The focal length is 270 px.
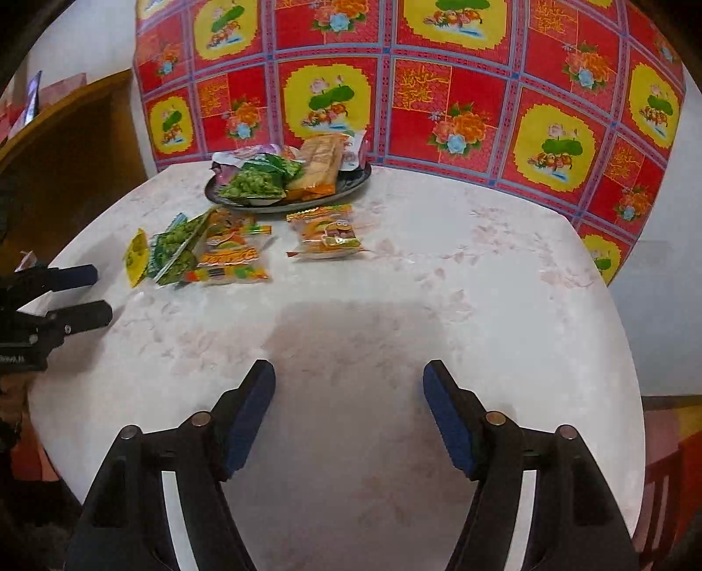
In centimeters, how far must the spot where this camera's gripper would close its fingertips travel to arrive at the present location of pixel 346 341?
1.5

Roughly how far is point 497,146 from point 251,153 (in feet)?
0.937

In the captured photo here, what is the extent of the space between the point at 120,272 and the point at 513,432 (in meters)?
0.282

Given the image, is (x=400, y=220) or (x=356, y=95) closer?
(x=400, y=220)

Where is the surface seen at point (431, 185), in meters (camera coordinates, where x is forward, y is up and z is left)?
(0.270, 0.119, -0.087)

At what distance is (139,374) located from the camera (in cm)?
11.3

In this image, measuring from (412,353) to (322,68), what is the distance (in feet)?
1.064

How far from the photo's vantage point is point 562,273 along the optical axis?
0.557ft

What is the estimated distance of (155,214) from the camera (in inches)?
9.41

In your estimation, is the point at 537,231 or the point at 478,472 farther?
the point at 537,231

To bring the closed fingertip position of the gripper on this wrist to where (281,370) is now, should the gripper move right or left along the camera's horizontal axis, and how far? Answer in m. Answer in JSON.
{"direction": "left", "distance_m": 0.036}

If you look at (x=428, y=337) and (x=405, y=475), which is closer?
(x=405, y=475)

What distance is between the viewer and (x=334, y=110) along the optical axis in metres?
0.277

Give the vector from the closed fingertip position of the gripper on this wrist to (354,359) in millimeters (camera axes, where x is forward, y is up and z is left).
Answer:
(-1, 5, 0)

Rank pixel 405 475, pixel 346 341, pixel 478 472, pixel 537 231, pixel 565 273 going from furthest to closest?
1. pixel 537 231
2. pixel 565 273
3. pixel 346 341
4. pixel 405 475
5. pixel 478 472

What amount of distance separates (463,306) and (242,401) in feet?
0.423

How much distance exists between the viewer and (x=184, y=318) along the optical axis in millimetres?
142

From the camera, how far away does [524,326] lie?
0.455 feet

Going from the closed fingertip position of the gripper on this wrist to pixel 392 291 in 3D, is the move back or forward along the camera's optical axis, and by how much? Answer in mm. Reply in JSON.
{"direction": "forward", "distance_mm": 31}

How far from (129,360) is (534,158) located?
1.417 ft

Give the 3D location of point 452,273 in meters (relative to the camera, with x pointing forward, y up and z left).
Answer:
(0.172, 0.014, -0.067)

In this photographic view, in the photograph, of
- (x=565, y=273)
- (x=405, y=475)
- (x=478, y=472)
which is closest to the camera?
(x=478, y=472)

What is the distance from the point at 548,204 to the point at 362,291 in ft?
1.006

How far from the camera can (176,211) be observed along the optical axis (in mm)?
240

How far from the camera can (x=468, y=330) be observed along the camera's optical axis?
0.140m

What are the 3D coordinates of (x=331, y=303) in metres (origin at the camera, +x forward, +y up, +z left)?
(0.154, -0.005, 0.012)

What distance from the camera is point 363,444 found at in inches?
3.94
